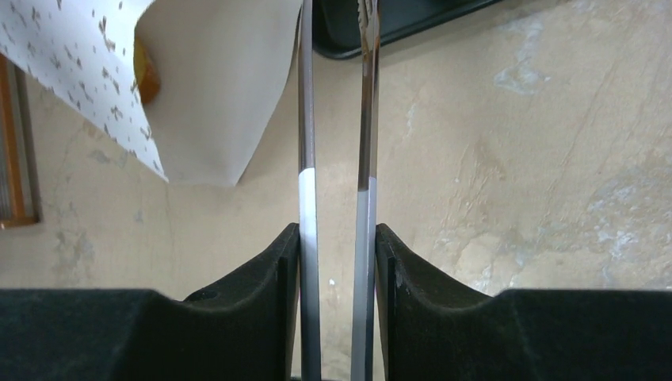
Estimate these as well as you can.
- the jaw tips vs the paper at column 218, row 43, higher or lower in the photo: lower
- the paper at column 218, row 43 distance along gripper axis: 0.250 meters
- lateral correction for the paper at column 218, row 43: 0.122 meters to the left
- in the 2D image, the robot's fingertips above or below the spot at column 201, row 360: above
